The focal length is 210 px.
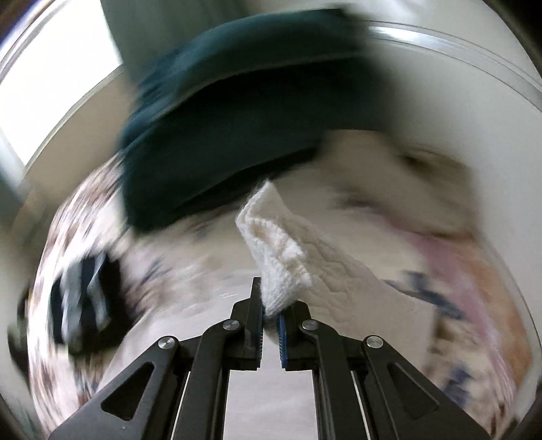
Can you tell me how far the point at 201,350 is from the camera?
60 millimetres

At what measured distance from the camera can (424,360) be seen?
0.668 feet

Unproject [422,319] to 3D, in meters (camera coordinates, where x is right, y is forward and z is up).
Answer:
(0.243, 0.242, -0.146)

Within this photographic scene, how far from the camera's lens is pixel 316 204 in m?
0.433

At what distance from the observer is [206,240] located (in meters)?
0.436

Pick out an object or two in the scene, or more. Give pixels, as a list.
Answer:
- white headboard [474, 68]
- teal blanket [237, 112]

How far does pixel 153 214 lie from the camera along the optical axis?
0.471 meters

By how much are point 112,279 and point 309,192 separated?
0.508 m

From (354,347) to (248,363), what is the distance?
0.129 ft

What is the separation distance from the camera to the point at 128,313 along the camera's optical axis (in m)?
0.357

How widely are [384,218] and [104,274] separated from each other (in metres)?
0.627

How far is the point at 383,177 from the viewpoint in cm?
40.7

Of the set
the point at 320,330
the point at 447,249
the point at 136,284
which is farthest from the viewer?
the point at 136,284

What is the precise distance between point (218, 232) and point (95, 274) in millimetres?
316

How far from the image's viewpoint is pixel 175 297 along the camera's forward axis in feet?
1.192

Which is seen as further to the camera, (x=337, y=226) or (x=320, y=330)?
(x=337, y=226)

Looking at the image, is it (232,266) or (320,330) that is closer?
(320,330)

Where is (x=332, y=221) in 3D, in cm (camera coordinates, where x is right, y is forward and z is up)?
(12.5, 40.0, 1.0)
